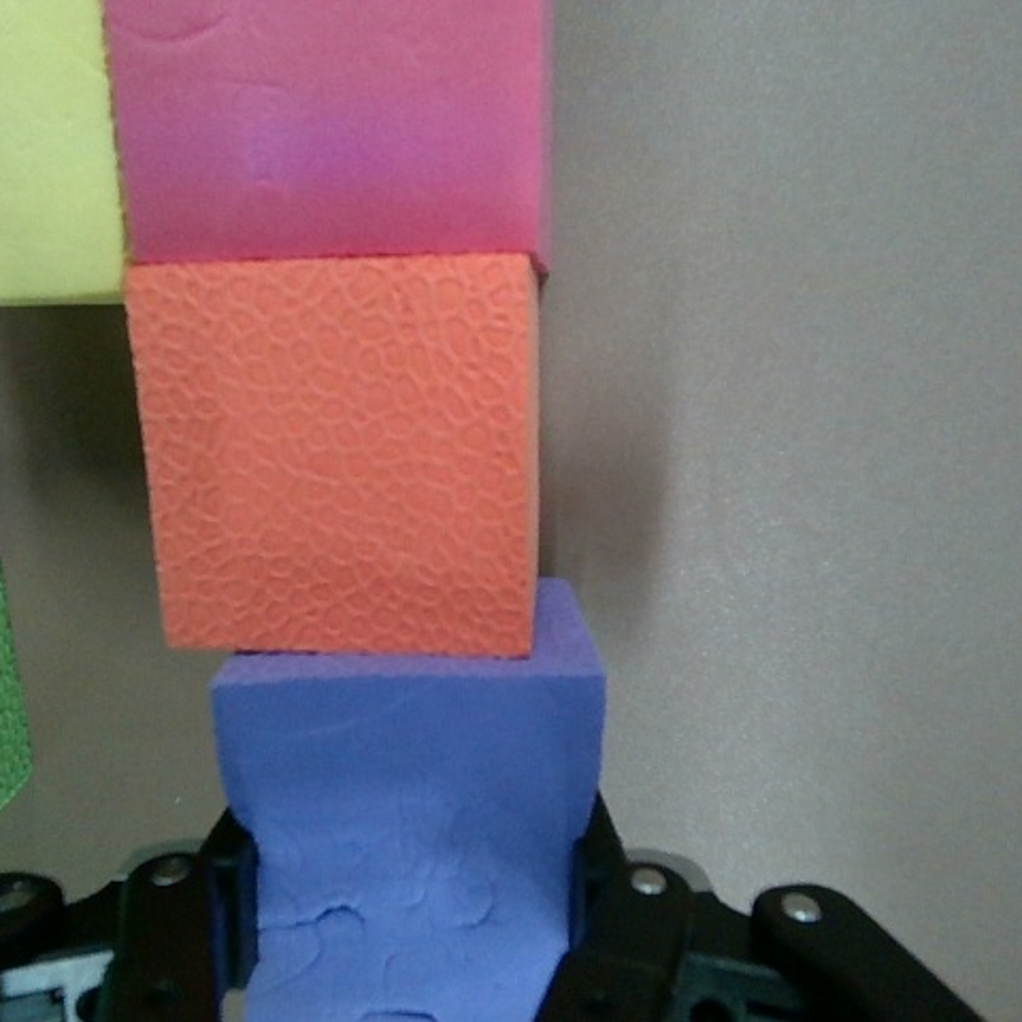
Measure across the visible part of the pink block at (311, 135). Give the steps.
Real size ≈ 6.0 cm
Edges: (120, 135), (546, 135)
Apparent size = 546 - 120 = 426 px
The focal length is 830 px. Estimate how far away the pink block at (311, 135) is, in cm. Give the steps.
Depth = focal length * real size / apparent size = 830 * 6.0 / 426 = 11.7 cm
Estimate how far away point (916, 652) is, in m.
0.181
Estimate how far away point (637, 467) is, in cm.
17.7
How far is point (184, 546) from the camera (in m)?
0.125
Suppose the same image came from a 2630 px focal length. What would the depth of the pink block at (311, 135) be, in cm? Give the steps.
Depth = focal length * real size / apparent size = 2630 * 6.0 / 426 = 37.0 cm
